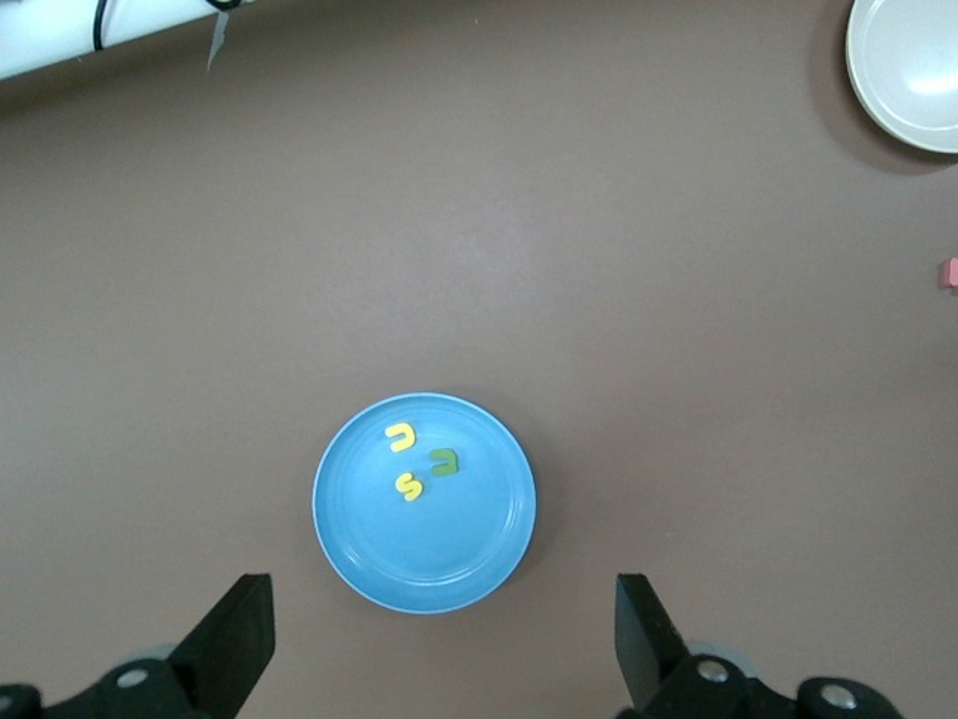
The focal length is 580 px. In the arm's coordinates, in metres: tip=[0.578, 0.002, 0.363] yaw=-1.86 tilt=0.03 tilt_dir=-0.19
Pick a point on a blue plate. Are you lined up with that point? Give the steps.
Blue plate: at (434, 557)
Going straight down, the gripper lands at: (474, 414)
Offset right in the picture ≈ -0.039 m
Offset up in the picture ≈ -0.132 m
Picture right, in the arm's axes = (cos(yaw), sin(yaw)) = (cos(-1.86), sin(-1.86)) = (-0.285, -0.958)
Picture up, in the arm's axes = (-sin(yaw), cos(yaw)) = (0.958, -0.285)
Move = offset right * picture right + offset up * picture up = -0.039 * (-0.285, -0.958) + (-0.132) * (0.958, -0.285) = (-0.115, 0.075) m
Target = tip + move = (0.578, 0.002) + (-0.115, 0.075) = (0.463, 0.077) m
Length of the move = sqrt((-0.115)^2 + 0.075^2) = 0.137 m
Lined up (within 0.02 m)? 0.137 >= 0.02, so no
